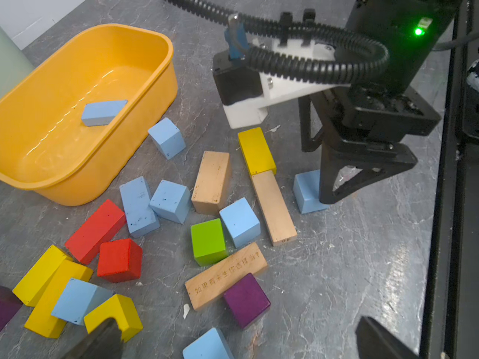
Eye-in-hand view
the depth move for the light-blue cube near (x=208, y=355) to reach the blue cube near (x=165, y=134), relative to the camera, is farther
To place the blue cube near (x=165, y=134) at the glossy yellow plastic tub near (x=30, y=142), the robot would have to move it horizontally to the left in the image.
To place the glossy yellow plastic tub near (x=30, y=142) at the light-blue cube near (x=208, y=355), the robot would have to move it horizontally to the right in the image.
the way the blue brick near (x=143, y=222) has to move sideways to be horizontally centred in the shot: right.
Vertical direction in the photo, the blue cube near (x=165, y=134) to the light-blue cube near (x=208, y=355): down.
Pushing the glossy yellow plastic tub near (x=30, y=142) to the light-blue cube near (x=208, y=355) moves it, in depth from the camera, closer
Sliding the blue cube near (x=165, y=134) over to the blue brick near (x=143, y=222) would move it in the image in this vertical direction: down.
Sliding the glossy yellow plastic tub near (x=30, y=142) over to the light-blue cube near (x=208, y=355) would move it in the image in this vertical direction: down.
